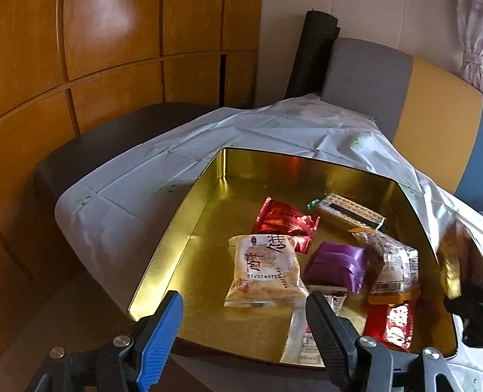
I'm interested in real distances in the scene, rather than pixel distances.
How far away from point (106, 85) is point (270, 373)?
839 millimetres

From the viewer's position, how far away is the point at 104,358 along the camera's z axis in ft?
0.18

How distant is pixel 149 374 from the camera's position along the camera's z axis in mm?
58

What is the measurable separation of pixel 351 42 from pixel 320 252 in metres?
1.10

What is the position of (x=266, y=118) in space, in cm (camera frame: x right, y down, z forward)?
(6.7, -21.2, 61.5)

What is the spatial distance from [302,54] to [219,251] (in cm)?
116.3

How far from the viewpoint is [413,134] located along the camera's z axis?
808mm

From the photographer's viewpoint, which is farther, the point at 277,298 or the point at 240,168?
the point at 240,168

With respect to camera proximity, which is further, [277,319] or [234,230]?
[234,230]

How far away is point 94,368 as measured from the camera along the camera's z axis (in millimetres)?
53

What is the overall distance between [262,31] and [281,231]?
4.779ft

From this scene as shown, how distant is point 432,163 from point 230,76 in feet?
3.58

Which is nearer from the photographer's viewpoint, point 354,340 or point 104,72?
point 354,340

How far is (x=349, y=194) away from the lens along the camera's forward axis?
1.124 feet

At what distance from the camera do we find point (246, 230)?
0.28m

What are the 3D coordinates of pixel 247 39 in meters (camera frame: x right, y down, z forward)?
(0.029, -0.914, 1.159)

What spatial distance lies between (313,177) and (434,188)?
32.2cm

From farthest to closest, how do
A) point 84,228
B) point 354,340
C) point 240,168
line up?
1. point 240,168
2. point 84,228
3. point 354,340

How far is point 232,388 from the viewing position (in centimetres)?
15.2

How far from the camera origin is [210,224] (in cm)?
28.5

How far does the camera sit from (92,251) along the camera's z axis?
9.99 inches

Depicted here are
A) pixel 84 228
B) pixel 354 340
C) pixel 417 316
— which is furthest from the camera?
pixel 84 228

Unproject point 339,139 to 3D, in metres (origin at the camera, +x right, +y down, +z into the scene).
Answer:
(0.226, -0.140, 0.511)
